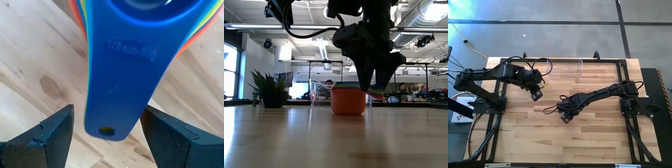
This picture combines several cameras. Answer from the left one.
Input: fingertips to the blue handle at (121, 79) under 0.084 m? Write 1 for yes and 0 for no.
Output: 1
